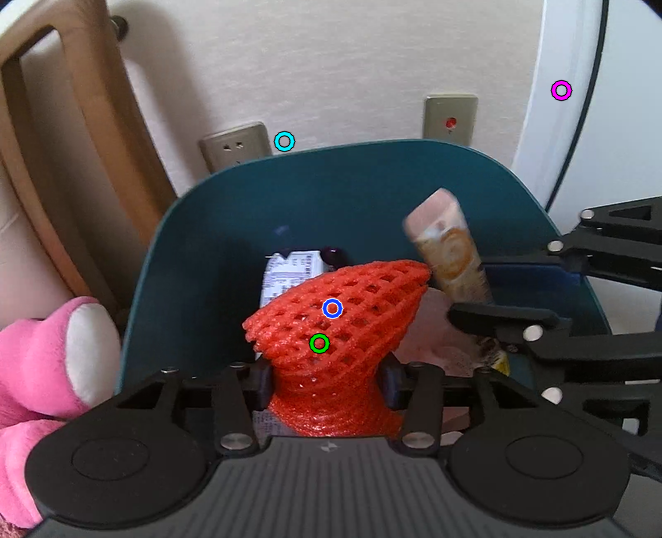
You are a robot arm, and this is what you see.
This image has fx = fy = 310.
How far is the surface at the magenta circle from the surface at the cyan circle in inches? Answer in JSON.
{"answer_in": 16.6}
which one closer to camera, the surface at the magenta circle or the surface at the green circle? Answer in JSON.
{"answer": "surface at the green circle"}
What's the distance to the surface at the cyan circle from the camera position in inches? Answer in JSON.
{"answer_in": 14.6}
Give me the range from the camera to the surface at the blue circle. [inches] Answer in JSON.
{"answer_in": 4.4}
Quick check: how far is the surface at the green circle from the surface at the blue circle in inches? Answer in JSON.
{"answer_in": 0.6}
